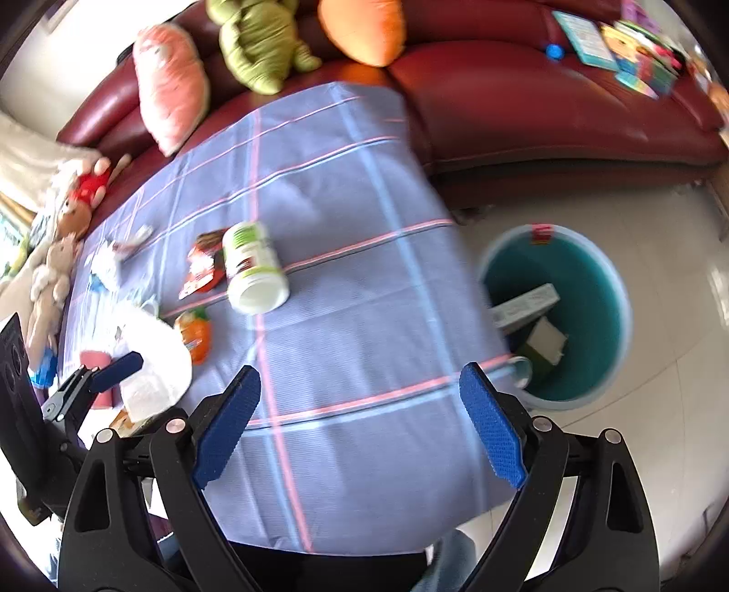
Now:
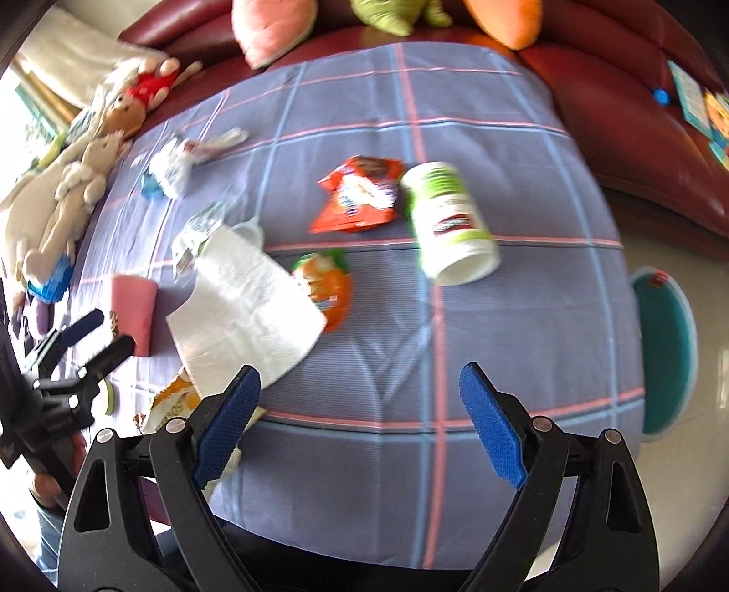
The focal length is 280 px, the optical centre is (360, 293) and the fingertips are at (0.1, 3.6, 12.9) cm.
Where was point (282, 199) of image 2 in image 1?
[172, 277]
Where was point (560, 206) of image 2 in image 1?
[366, 213]
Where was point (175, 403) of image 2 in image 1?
[119, 426]
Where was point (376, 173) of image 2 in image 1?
[211, 244]
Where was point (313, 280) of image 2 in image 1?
[182, 330]
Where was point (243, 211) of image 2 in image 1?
[152, 290]
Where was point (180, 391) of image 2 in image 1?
[122, 418]
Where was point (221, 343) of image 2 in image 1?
[145, 385]
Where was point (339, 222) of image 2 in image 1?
[193, 285]
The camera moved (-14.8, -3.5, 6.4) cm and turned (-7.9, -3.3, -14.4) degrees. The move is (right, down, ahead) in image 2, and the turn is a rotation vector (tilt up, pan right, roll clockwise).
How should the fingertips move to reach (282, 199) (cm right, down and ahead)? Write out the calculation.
Same point in image 1: (172, 277)
Lens distortion: too large to triangulate
Estimated depth: about 27.5 cm
Right of the camera: about -8.2 cm
Down from the camera: about -9.9 cm
Offset = (right, down, depth) - fingertips = (-8.2, -9.9, 27.5) - (0.1, 3.6, 12.9) = (-8.3, -13.5, 14.6) cm
Would the fingertips close on that exact spot? no
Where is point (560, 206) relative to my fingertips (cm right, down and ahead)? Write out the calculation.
Same point in image 1: (366, 213)
Lens distortion: too large to triangulate
Estimated depth: about 21.4 cm
Right of the camera: about 19.6 cm
Down from the camera: about -8.5 cm
Offset = (right, down, depth) - fingertips = (19.6, -8.5, 21.4) - (0.1, 3.6, 12.9) = (19.5, -12.1, 8.5) cm
Would the fingertips close on that exact spot? no
